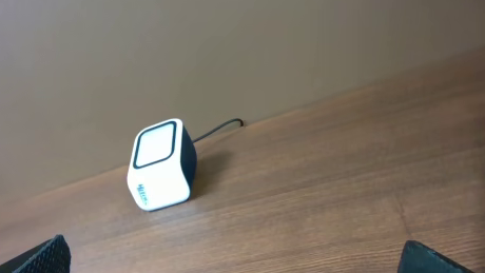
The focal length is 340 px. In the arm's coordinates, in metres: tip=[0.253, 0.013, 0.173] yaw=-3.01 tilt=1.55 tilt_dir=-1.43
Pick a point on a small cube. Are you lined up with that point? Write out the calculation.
Small cube: at (161, 164)
Where the gripper would land, going straight down: below the image
Offset right in the image ≈ -0.166 m
Offset up in the image ≈ 0.346 m
Image right, in the arm's axes = (cos(yaw), sin(yaw)) = (cos(-3.01), sin(-3.01)) = (-0.991, -0.131)
Image up, in the arm's axes = (-sin(yaw), cos(yaw)) = (0.131, -0.991)
Move = offset right × image right + offset up × image up = -0.166 × (-0.991, -0.131) + 0.346 × (0.131, -0.991) = (0.210, -0.321) m
Target = tip + move = (0.253, 0.013) + (0.210, -0.321) = (0.463, -0.308) m
Length of the move = √(0.210² + (-0.321)²) = 0.384 m
Lined up (within 0.02 m)? 0.384 ≥ 0.02, so no
